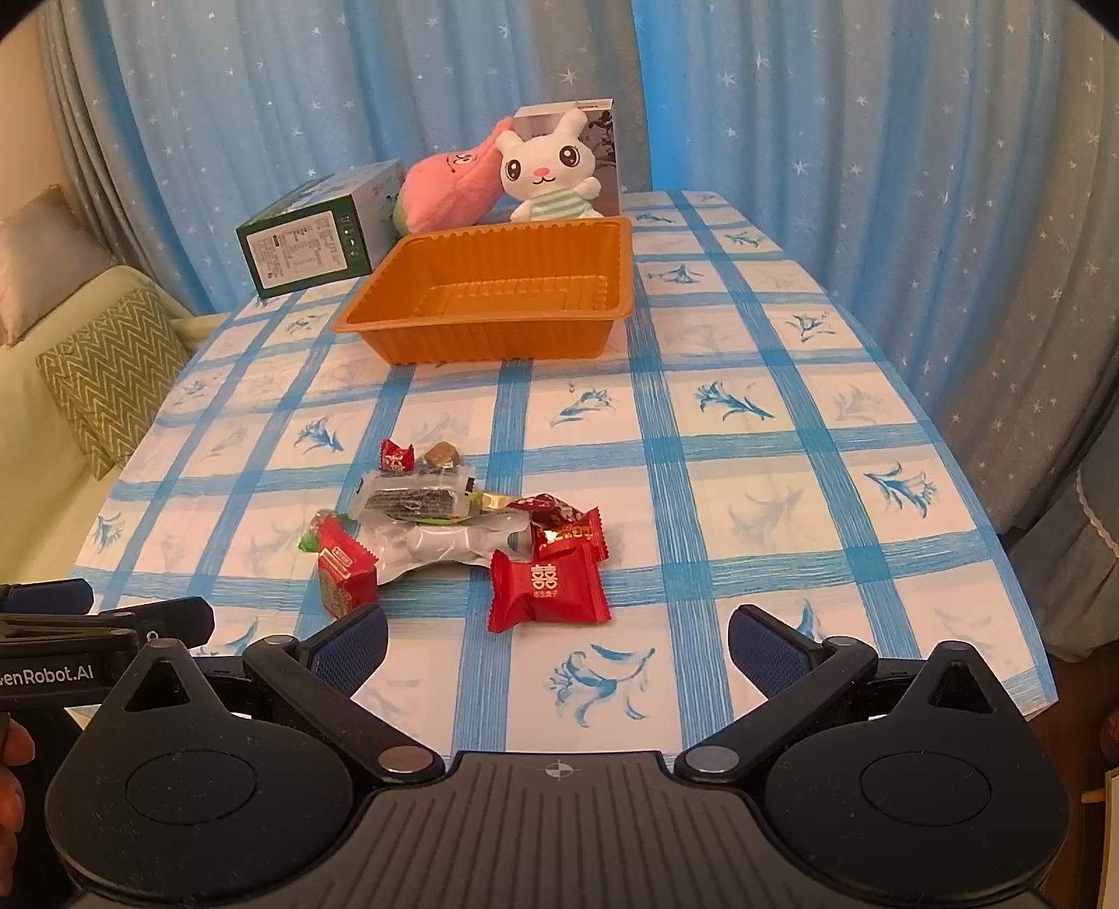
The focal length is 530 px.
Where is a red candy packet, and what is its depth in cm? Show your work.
Position in the image: (561, 588)
Edge pixels: (494, 592), (600, 582)
Size in pixels = sqrt((600 - 494)^2 + (592 - 582)^2) = 106 px
Actual size ≈ 6.1 cm
Distance = focal length * actual size / size in pixels = 530 * 6.1 / 106 = 30.5 cm
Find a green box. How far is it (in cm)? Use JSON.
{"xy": [332, 228], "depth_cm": 62.7}
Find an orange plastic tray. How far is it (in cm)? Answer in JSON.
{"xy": [538, 289], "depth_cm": 56.7}
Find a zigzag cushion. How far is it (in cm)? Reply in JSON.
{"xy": [130, 339], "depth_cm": 97.4}
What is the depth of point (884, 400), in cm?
39.1
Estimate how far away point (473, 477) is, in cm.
36.0
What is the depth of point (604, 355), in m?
0.471
